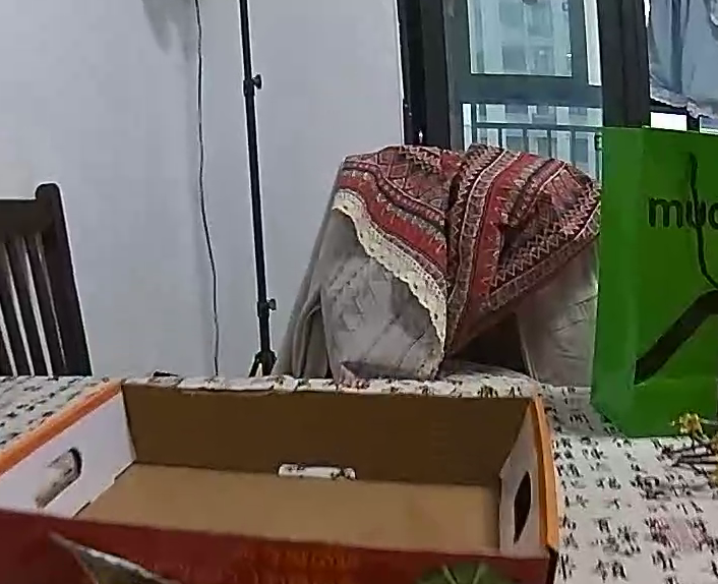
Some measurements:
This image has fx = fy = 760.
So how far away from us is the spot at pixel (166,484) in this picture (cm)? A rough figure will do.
~56 cm
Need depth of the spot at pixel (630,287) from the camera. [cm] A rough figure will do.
~63 cm
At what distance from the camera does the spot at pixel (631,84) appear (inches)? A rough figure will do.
~78 in
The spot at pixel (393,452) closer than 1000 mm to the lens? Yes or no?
yes
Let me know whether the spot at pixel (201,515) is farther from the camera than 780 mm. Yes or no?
no
